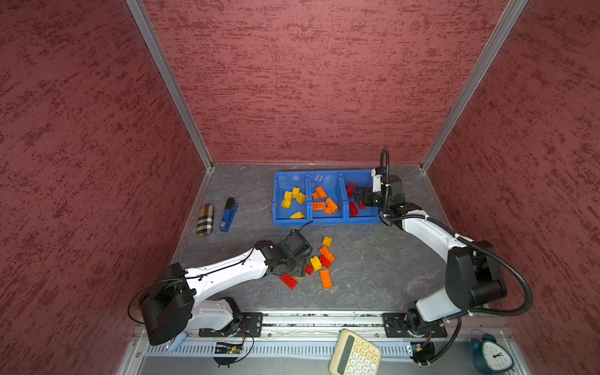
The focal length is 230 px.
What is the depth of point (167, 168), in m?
0.92
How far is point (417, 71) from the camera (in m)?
0.88
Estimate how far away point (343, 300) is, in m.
0.81
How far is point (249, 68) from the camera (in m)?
0.87
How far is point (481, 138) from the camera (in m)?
0.88
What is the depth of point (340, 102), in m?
0.98
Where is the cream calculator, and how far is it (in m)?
(353, 354), 0.692 m
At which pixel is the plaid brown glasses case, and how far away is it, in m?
(206, 213), 1.001 m
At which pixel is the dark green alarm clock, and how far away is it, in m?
(490, 356), 0.672 m
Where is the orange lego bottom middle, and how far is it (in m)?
(325, 276), 0.857 m
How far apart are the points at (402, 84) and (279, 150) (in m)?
0.65
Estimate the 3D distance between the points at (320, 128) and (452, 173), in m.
0.65
